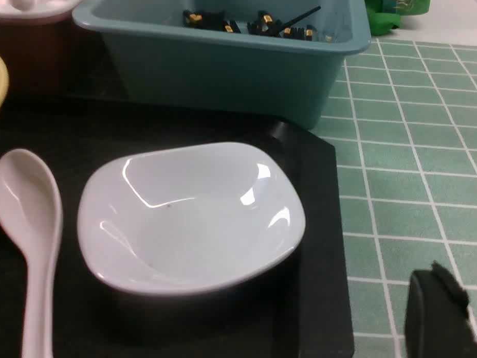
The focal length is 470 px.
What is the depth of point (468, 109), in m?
0.486
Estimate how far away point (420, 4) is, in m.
0.637
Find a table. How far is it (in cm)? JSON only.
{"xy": [452, 193], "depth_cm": 37.4}
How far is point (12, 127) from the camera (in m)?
0.385
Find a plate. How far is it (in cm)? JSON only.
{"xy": [189, 218], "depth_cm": 31.3}
